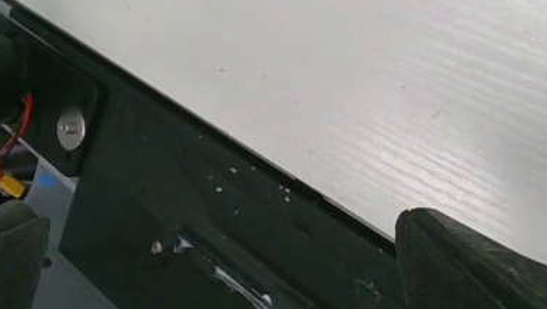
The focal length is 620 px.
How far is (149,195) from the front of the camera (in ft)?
1.225

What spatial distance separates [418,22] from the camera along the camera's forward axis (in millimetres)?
275

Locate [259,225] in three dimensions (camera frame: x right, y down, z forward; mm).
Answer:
(-8, 37, 326)

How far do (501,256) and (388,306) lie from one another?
0.600ft

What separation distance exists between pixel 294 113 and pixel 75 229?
0.630ft

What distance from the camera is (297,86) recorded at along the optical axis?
0.312 metres

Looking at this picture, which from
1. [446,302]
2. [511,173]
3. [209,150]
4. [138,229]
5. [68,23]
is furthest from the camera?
[68,23]

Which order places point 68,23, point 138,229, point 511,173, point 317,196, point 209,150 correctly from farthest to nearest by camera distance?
point 68,23 → point 138,229 → point 209,150 → point 317,196 → point 511,173

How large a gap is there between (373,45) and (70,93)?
21.8 centimetres

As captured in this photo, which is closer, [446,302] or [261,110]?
[446,302]

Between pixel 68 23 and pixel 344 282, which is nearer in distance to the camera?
pixel 344 282

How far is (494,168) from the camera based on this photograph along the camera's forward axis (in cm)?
25.7

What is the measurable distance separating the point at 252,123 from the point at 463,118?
0.111 meters

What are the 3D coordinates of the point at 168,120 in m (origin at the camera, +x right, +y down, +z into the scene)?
(-0.063, -0.020, 0.365)

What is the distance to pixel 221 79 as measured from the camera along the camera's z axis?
341mm

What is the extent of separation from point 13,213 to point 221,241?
0.216 m

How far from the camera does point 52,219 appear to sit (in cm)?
43.2

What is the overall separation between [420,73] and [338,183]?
64 mm

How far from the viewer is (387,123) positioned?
28.4 cm

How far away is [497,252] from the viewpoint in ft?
0.368

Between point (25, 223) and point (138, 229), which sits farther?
point (138, 229)

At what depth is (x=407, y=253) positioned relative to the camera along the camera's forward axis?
0.145 meters

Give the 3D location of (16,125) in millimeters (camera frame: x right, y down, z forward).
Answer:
(-190, -22, 443)
